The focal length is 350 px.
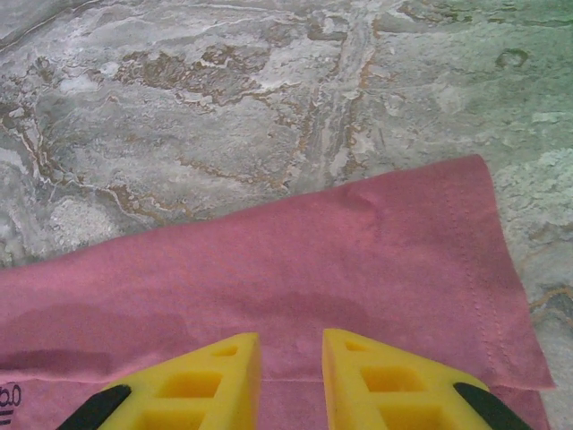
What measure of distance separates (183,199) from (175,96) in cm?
7.5

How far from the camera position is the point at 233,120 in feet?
0.728

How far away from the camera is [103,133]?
0.252m

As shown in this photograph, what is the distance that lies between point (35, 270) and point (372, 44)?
0.884 feet

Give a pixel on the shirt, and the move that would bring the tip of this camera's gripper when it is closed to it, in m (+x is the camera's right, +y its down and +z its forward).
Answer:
[295,269], offset (0.003, -0.006, 0.098)

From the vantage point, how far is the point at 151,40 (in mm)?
255

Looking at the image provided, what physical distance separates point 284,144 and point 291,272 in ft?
0.248

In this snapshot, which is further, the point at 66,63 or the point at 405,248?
the point at 66,63

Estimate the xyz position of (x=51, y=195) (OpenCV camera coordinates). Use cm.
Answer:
(-17.3, -1.4, 25.4)

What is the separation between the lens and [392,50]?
7.88 inches

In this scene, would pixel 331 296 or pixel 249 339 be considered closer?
pixel 249 339

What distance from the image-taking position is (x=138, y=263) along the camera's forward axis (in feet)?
0.724

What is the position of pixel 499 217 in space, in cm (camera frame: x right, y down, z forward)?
(9.8, 0.1, 16.2)

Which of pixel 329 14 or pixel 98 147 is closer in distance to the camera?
pixel 329 14

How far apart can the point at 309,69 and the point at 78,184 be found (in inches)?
7.09

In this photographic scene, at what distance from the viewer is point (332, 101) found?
0.205m

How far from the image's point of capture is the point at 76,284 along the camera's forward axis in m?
0.231

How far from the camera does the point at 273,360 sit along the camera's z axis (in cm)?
18.4
